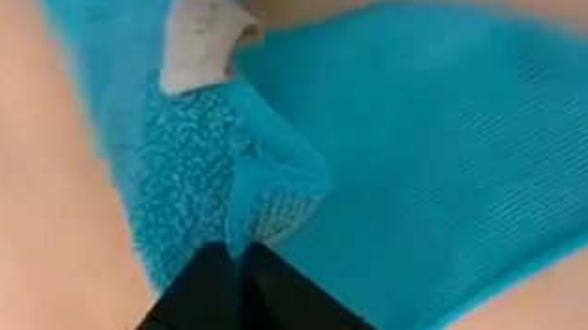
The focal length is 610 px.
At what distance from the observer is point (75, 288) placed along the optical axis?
0.277 m

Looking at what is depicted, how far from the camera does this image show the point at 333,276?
0.218 meters

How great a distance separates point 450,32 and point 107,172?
14.9cm

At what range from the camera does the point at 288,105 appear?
21.9 cm

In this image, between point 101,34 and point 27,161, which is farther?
point 27,161

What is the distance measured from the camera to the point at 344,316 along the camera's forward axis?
7.7 centimetres

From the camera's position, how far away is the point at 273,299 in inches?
3.23

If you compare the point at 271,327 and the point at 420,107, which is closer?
the point at 271,327

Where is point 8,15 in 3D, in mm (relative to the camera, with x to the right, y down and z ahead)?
(-131, -69, 260)

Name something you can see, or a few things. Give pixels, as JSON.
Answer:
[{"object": "teal towel", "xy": [223, 194]}]

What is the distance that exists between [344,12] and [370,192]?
0.214ft

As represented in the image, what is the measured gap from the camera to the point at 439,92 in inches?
8.17

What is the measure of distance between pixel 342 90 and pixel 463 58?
0.039 meters

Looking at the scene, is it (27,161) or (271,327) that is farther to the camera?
(27,161)

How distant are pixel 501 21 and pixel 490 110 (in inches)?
1.12

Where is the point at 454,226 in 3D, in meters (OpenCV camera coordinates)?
(0.050, 0.020, 0.208)

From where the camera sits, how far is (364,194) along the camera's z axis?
0.699 feet

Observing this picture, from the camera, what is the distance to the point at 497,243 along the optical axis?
0.207 metres
